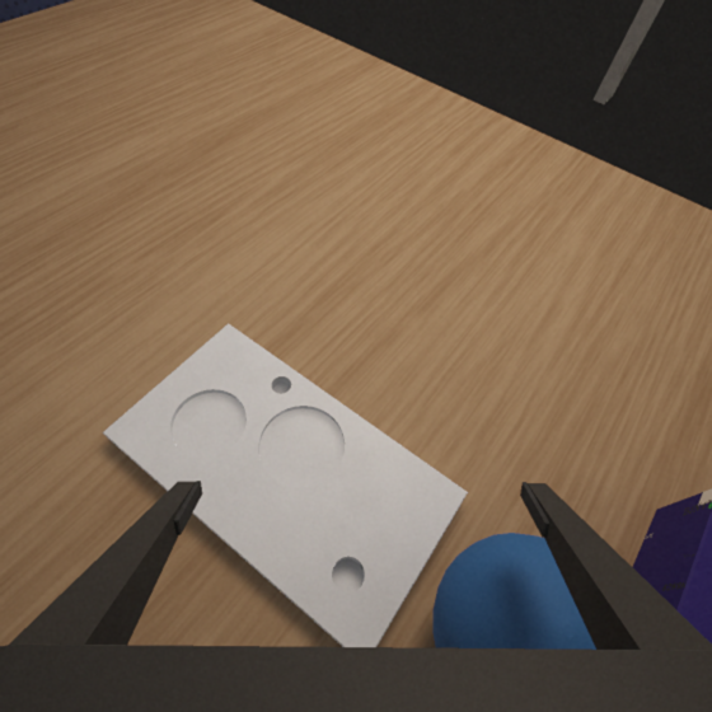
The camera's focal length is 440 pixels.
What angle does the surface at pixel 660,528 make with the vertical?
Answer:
0°.
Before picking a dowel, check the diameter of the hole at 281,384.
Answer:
1 cm.
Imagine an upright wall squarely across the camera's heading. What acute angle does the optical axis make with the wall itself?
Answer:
32°.
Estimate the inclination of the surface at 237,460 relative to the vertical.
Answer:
90°.
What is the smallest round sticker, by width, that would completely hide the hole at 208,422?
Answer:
4 cm.
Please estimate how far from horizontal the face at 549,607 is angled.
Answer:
10°.
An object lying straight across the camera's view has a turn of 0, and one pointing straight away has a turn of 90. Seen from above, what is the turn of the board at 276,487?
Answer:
36°.
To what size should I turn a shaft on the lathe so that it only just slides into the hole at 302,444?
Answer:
4 cm.
